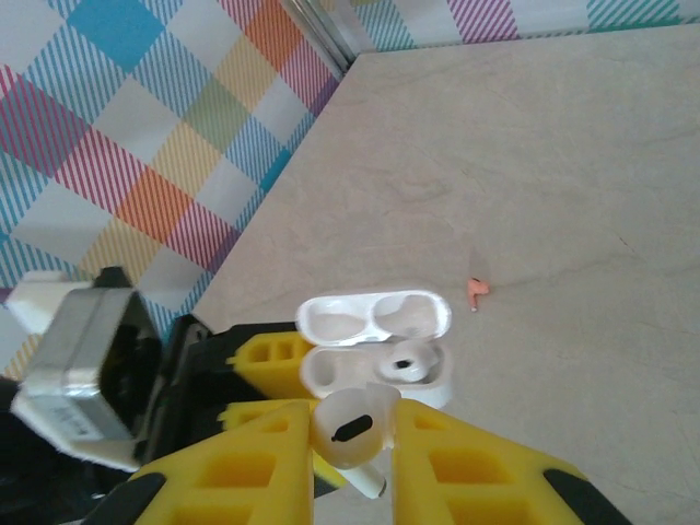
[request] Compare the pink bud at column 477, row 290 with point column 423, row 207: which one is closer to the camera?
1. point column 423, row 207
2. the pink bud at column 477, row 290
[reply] 2. the pink bud at column 477, row 290
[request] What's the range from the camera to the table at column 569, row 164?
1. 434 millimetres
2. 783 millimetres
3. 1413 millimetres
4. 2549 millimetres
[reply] 1. 434 millimetres
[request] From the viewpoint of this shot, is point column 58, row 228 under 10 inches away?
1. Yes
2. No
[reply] 2. No
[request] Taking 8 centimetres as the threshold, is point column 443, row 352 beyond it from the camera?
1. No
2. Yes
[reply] 2. Yes
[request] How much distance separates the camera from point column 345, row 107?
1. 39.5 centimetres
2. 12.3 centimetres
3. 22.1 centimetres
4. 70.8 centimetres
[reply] 4. 70.8 centimetres
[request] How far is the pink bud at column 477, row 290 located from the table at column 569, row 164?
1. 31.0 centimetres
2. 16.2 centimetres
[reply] 2. 16.2 centimetres
